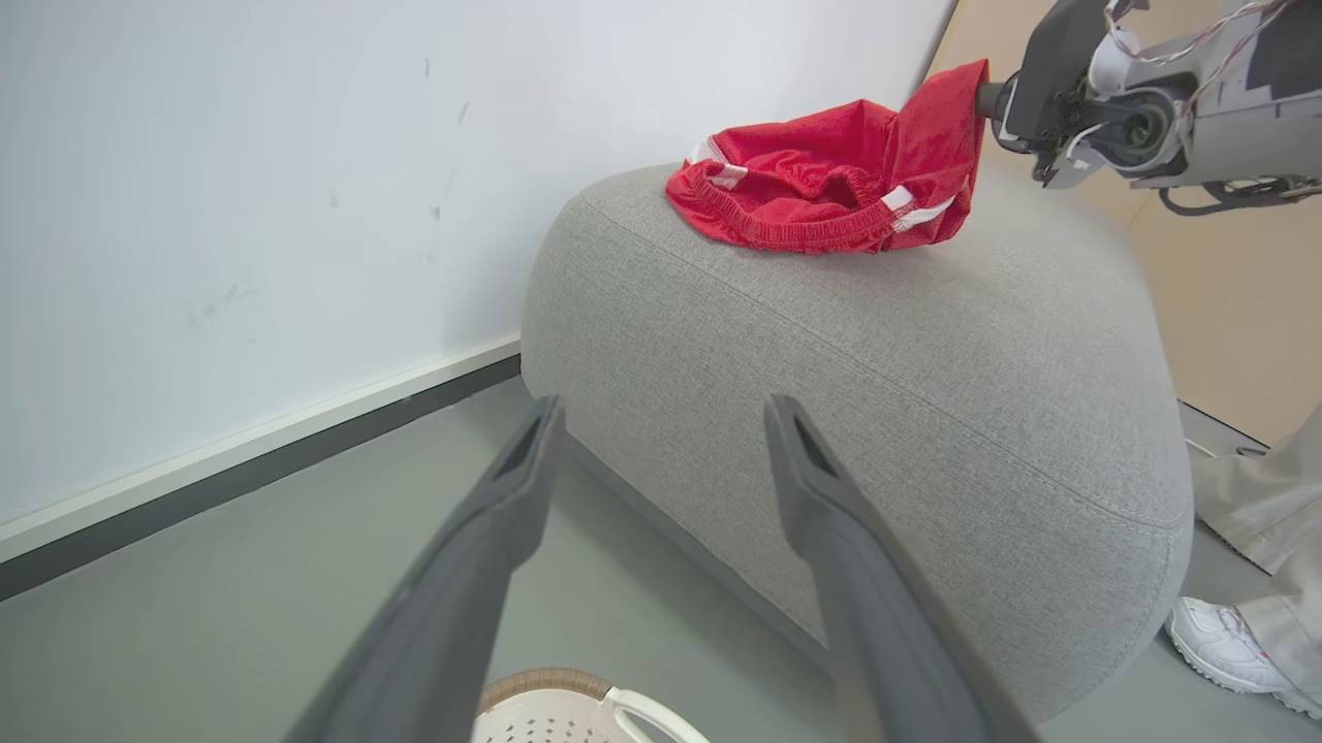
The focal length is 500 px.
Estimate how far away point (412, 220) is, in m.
0.456
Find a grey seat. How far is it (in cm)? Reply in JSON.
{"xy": [966, 357], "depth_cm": 32.2}
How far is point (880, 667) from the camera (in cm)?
6.7
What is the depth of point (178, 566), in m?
0.401
